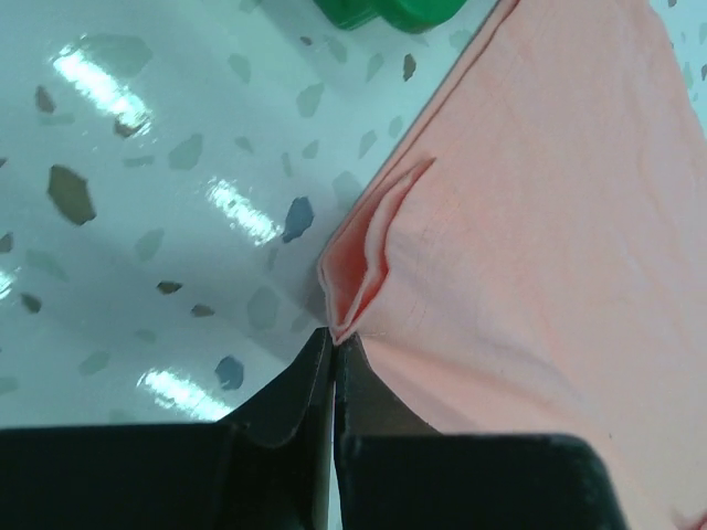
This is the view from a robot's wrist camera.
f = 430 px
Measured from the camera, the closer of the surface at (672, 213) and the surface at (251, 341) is the surface at (251, 341).
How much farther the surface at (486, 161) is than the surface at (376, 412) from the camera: 15.3 centimeters.
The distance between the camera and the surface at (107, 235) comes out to 15.8 centimeters.
